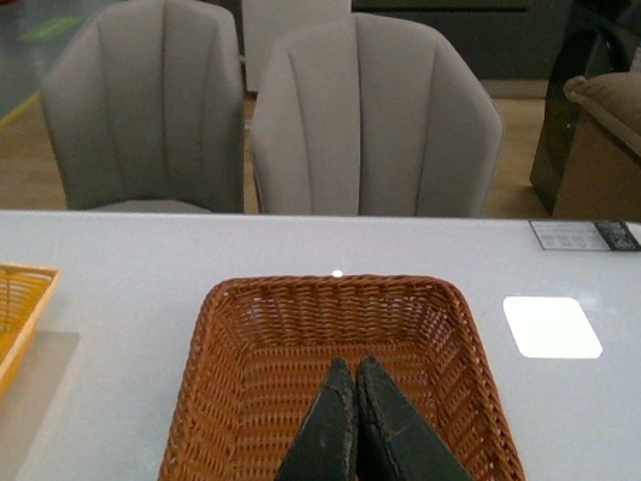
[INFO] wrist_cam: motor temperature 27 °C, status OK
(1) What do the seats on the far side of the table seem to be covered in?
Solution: They seem to be covered in a soft grey upholstery, such as fabric.
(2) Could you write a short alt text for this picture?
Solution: A dark gripper points at an empty brown basket on a white table, with two grey chairs behind it.
(3) How far does the camera sit from the point at 515,432 in millimeters? Answer in JSON.
Solution: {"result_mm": 490}
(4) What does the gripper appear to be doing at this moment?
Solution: It seems to be hovering over an empty brown basket, with its jaws close together.
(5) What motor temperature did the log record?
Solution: 27 °C
